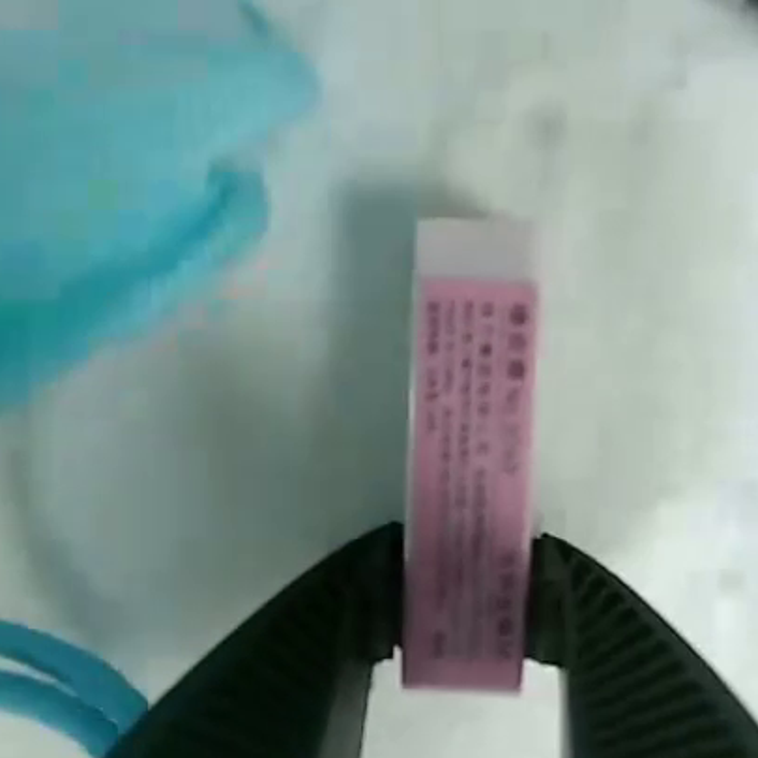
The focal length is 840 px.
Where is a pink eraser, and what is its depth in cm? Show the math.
Location: (474, 373)
Opposite edges: (462, 688), (478, 219)
Size in pixels = √((478 - 462)² + (688 - 219)²) = 469 px
Actual size ≈ 6.5 cm
Distance = focal length · actual size / size in pixels = 840 · 6.5 / 469 = 11.6 cm
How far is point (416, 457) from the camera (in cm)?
11.4
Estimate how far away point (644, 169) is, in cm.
11.3
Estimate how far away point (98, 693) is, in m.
0.126
